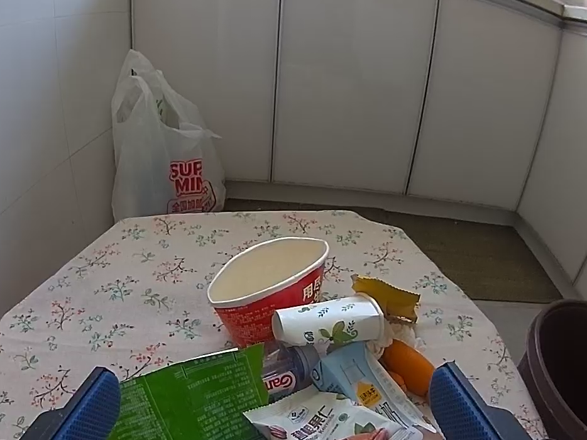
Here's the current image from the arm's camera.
Input: In image pixels, stepping by dx = x of the snack wrapper minus x of the green packet at (181, 420) moves you which way, left or right?
Output: Right.
Input: Sliding a ruler held flat across the picture from its top edge downward, which of the white rolled cup or the snack wrapper does the ruler reach first?
Output: The white rolled cup.
Input: If the snack wrapper and the green packet at (181, 420) traded places in a tray, with the snack wrapper moving to where the green packet at (181, 420) is, which way in the image would the snack wrapper move, right or left?
Output: Left.
Input: If the white plastic shopping bag at (163, 149) were pushed sideways toward the image's nearest edge, would it go right or left?
Output: Left.
